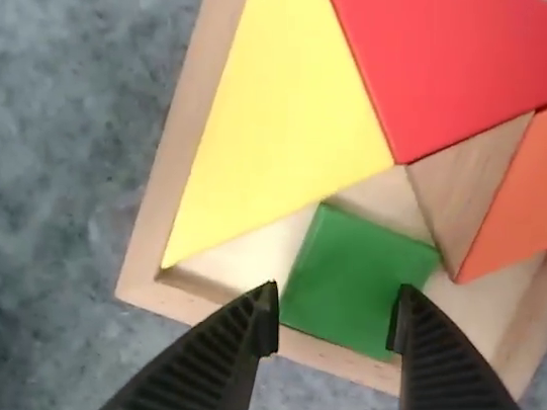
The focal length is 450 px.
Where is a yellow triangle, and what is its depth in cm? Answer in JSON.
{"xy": [291, 134], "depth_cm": 11.6}
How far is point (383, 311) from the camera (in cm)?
12.6
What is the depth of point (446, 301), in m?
0.13
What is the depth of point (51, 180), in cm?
12.8
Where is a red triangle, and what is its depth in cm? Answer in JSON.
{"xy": [458, 58], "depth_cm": 11.1}
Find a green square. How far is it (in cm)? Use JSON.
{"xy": [352, 265], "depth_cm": 12.3}
